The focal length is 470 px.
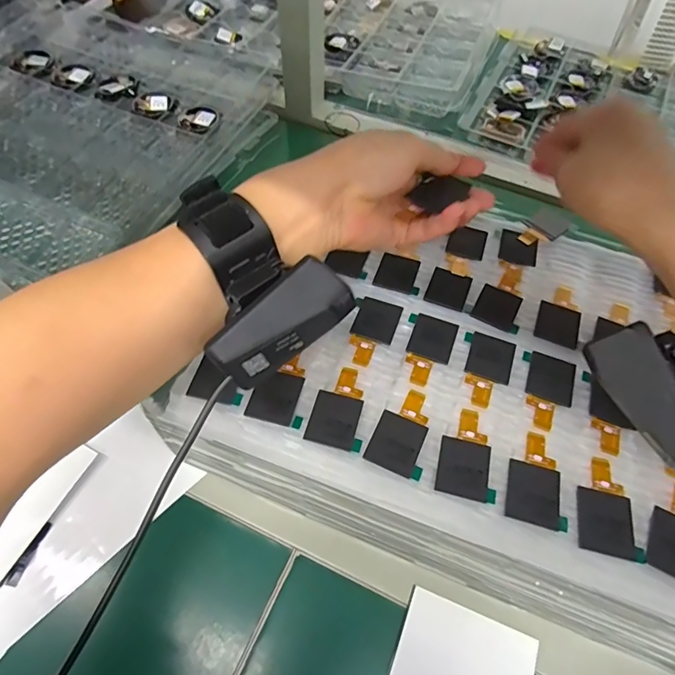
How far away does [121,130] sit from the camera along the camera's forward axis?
51.3 cm

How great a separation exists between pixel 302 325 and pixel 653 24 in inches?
30.23

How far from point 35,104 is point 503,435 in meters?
0.603

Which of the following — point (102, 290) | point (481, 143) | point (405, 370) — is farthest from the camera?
point (481, 143)

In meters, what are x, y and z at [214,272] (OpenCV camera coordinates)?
(-0.058, -0.031, 0.219)

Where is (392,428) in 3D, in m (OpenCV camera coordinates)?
(0.031, 0.052, 0.264)

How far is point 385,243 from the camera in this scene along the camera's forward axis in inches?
11.40

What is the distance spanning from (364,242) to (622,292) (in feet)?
0.658

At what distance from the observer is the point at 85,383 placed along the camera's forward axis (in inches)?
7.60

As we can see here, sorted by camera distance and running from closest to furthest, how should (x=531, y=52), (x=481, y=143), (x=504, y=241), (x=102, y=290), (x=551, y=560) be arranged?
(x=102, y=290) → (x=551, y=560) → (x=504, y=241) → (x=481, y=143) → (x=531, y=52)

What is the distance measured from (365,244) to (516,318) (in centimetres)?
11.8

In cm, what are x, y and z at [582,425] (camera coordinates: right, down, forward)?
(14.4, 5.2, 27.1)

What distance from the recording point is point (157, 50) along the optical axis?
0.606 m

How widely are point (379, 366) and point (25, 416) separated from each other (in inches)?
7.24

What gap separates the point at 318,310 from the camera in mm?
216

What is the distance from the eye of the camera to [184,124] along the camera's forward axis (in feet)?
1.665

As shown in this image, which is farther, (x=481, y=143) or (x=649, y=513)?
(x=481, y=143)

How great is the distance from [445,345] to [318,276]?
0.117 meters

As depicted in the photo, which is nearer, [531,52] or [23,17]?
[23,17]

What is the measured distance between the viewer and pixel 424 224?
28.9cm

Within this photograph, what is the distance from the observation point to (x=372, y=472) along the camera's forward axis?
10.06 inches

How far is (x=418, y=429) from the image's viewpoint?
0.265 metres

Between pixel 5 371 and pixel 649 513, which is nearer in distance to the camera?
pixel 5 371
